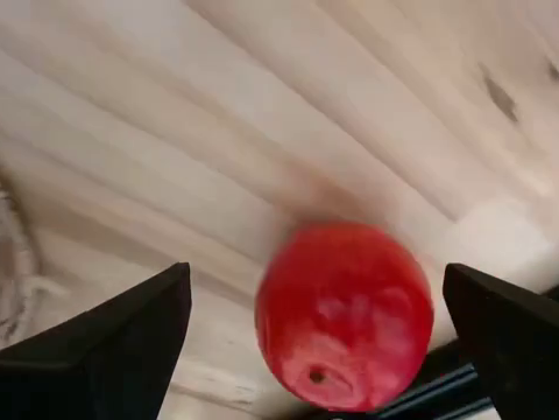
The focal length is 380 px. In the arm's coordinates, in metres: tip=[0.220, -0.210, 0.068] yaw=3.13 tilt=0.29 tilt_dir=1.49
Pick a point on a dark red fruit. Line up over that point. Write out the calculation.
Dark red fruit: at (344, 307)
Going straight down, the gripper lands at: (315, 150)
Error right in the picture ≈ 0.010 m
Error up in the picture ≈ -0.034 m
Picture right, in the arm's axes = (cos(yaw), sin(yaw)) = (cos(3.13), sin(3.13)) = (-1.000, 0.012)
Picture up, in the arm's axes = (-sin(yaw), cos(yaw)) = (-0.012, -1.000)
Move = error right × picture right + error up × picture up = 0.010 × (-1.000, 0.012) + (-0.034) × (-0.012, -1.000) = (-0.010, 0.034) m
New position = tip + move = (0.220, -0.210) + (-0.010, 0.034) = (0.210, -0.176) m
Distance to move = √((-0.010)² + 0.034²) = 0.035 m
Lined up before the move (within 0.02 m)? 0.035 ≥ 0.02, so no
